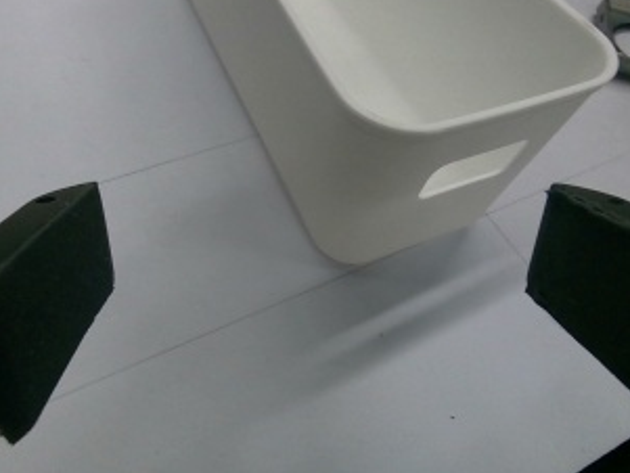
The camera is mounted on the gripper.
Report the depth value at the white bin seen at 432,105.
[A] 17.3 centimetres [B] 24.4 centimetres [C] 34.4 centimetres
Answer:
[B] 24.4 centimetres
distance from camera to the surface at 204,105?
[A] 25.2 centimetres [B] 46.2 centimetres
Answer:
[A] 25.2 centimetres
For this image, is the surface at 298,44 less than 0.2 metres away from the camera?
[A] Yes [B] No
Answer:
[A] Yes
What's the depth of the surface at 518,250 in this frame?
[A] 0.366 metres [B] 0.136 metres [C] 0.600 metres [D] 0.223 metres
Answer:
[D] 0.223 metres
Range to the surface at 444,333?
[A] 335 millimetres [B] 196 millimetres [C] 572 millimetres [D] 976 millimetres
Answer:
[B] 196 millimetres
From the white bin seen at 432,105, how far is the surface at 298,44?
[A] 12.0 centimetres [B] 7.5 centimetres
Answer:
[A] 12.0 centimetres
